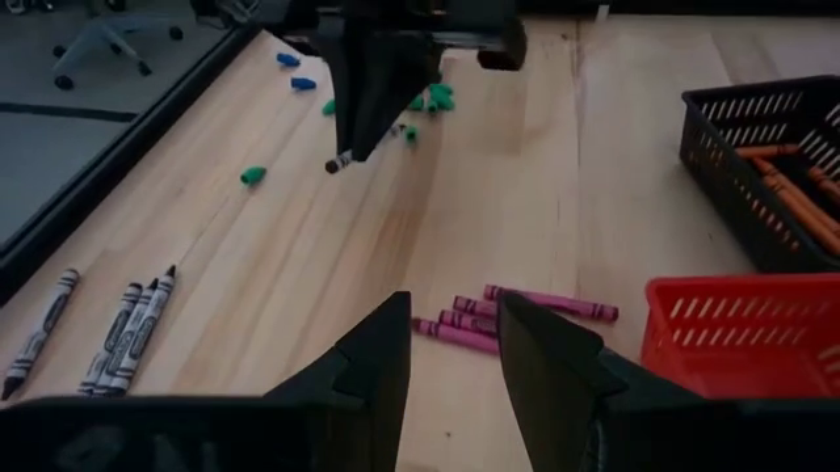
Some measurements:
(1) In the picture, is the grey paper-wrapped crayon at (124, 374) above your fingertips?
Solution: no
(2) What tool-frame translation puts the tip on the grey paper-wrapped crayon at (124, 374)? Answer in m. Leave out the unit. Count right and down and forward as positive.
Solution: -0.187, 0.104, 0.109
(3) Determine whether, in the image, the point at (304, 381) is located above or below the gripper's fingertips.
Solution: below
